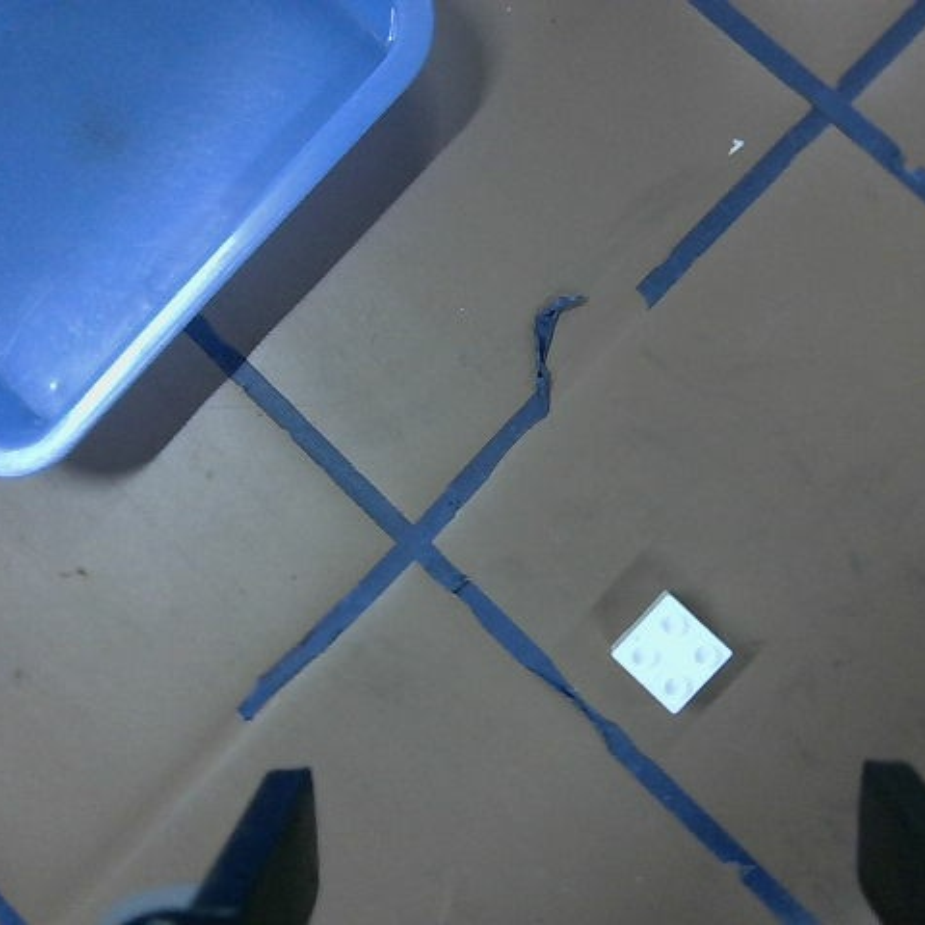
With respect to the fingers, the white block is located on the right.
